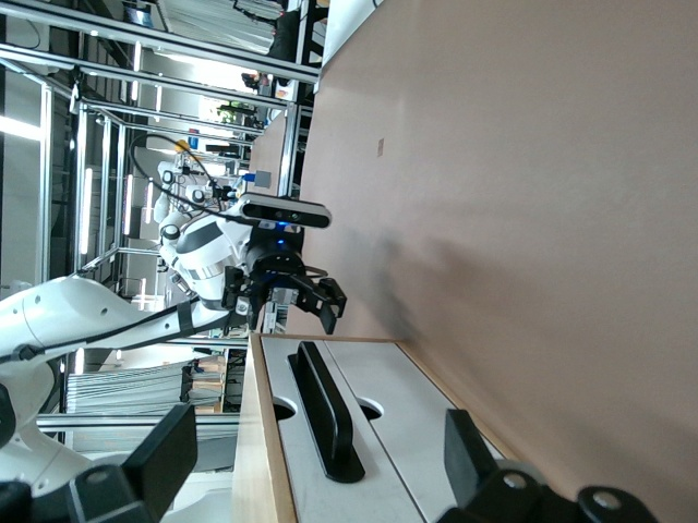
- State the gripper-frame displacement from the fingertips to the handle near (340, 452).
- 0.4 cm to the right, 8.6 cm down, 11.9 cm forward.
